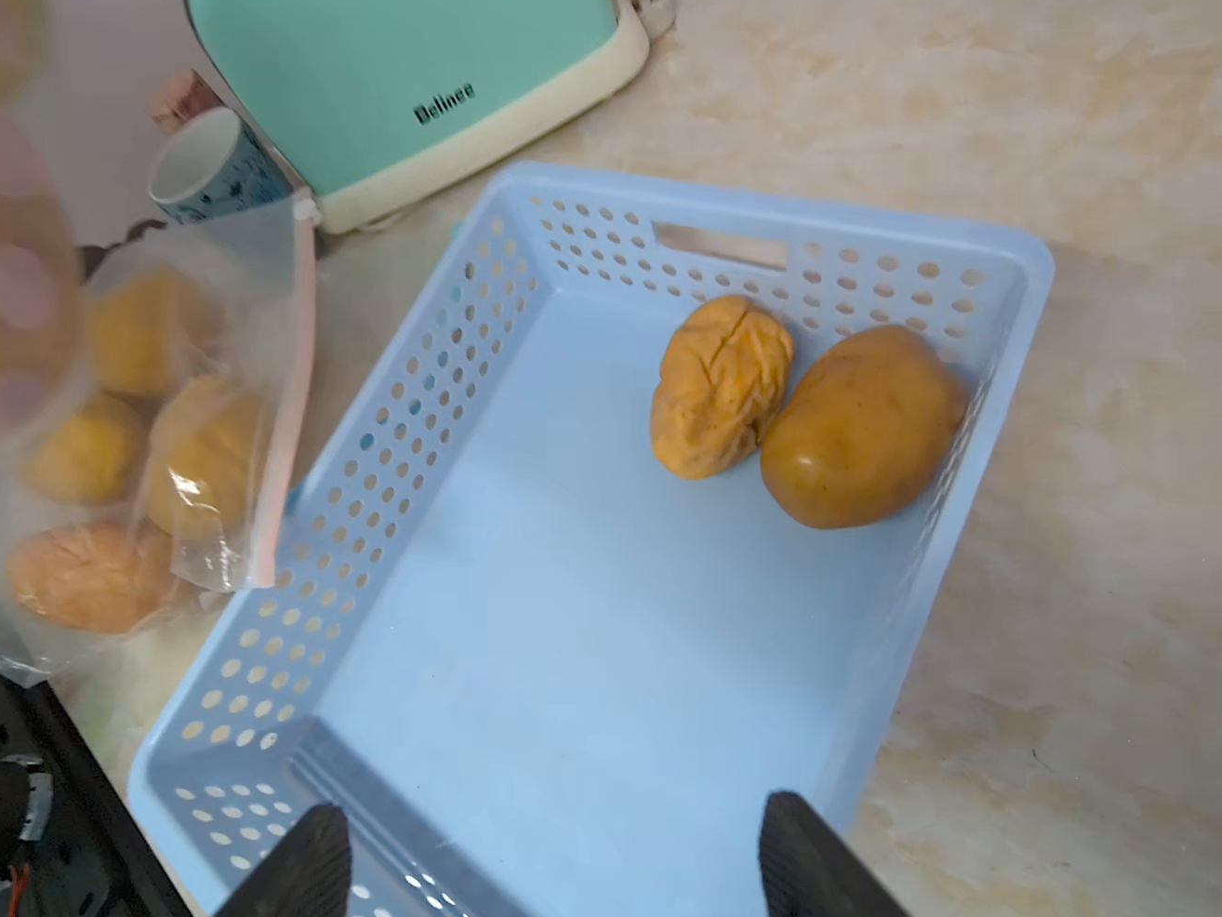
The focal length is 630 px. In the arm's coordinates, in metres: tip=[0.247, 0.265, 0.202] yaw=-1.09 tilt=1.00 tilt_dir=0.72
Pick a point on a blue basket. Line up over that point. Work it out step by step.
Blue basket: at (554, 650)
Going straight down, the gripper lands at: (725, 841)
Error right in the image: about -0.072 m
Error up in the image: about 0.077 m
Image right, in the arm's axes = (cos(yaw), sin(yaw)) = (cos(-1.09), sin(-1.09)) = (0.462, -0.887)
Image up, in the arm's axes = (-sin(yaw), cos(yaw)) = (0.887, 0.462)
Move = error right * image right + error up * image up = -0.072 * (0.462, -0.887) + 0.077 * (0.887, 0.462) = (0.035, 0.099) m
New position = tip + move = (0.247, 0.265) + (0.035, 0.099) = (0.282, 0.364) m
Distance to move = sqrt(0.035^2 + 0.099^2) = 0.105 m
Already lined up (within 0.02 m)? 0.105 >= 0.02, so no
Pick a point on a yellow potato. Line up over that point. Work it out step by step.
Yellow potato: at (728, 359)
Going straight down, the gripper lands at: (725, 841)
Error right in the image: about 0.030 m
Error up in the image: about 0.176 m
Image right, in the arm's axes = (cos(yaw), sin(yaw)) = (cos(-1.09), sin(-1.09)) = (0.462, -0.887)
Image up, in the arm's axes = (-sin(yaw), cos(yaw)) = (0.887, 0.462)
Move = error right * image right + error up * image up = 0.030 * (0.462, -0.887) + 0.176 * (0.887, 0.462) = (0.170, 0.055) m
New position = tip + move = (0.247, 0.265) + (0.170, 0.055) = (0.417, 0.320) m
Distance to move = sqrt(0.170^2 + 0.055^2) = 0.179 m
Already lined up (within 0.02 m)? 0.179 >= 0.02, so no
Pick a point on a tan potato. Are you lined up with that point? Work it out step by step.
Tan potato: at (858, 441)
Going straight down, the gripper lands at: (725, 841)
Error right in the image: about 0.073 m
Error up in the image: about 0.128 m
Image right, in the arm's axes = (cos(yaw), sin(yaw)) = (cos(-1.09), sin(-1.09)) = (0.462, -0.887)
Image up, in the arm's axes = (-sin(yaw), cos(yaw)) = (0.887, 0.462)
Move = error right * image right + error up * image up = 0.073 * (0.462, -0.887) + 0.128 * (0.887, 0.462) = (0.147, -0.006) m
New position = tip + move = (0.247, 0.265) + (0.147, -0.006) = (0.394, 0.259) m
Distance to move = sqrt(0.147^2 + (-0.006)^2) = 0.147 m
Lined up (within 0.02 m)? 0.147 >= 0.02, so no
